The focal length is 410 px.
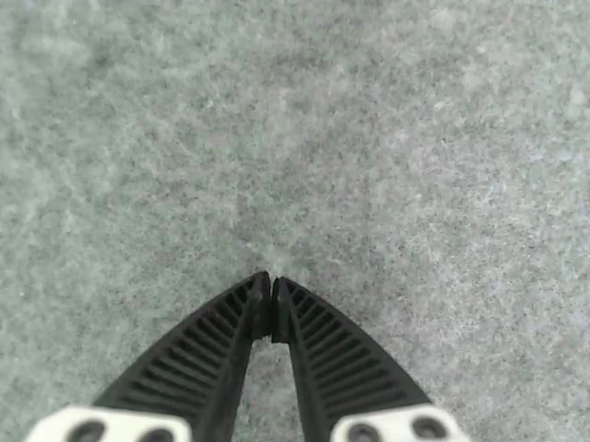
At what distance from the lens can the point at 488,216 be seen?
14.5cm

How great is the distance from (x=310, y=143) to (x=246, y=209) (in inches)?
1.19

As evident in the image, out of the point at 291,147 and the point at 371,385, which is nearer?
the point at 371,385

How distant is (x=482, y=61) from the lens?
147 millimetres

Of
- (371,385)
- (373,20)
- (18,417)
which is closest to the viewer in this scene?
(371,385)

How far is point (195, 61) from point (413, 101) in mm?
73

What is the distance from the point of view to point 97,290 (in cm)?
12.5

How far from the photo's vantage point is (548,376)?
14.5cm

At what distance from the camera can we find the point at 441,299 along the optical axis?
14.1cm

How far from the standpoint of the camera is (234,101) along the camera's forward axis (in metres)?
0.134

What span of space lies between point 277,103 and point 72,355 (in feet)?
0.325

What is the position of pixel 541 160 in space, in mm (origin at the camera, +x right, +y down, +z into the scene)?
(85, -22, 148)

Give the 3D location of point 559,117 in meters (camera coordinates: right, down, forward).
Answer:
(0.092, -0.038, 0.150)

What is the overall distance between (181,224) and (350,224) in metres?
0.054

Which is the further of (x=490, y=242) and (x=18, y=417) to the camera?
(x=490, y=242)

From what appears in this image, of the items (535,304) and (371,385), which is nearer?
(371,385)

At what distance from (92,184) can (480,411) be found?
0.477 feet

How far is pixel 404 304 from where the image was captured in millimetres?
139

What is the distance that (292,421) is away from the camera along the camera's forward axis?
0.131 metres

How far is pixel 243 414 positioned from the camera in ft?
0.424

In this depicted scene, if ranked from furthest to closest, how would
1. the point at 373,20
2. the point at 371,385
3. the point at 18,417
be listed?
the point at 373,20
the point at 18,417
the point at 371,385

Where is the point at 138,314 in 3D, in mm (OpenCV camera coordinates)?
(-50, 28, 126)

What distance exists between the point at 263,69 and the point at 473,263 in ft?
0.316
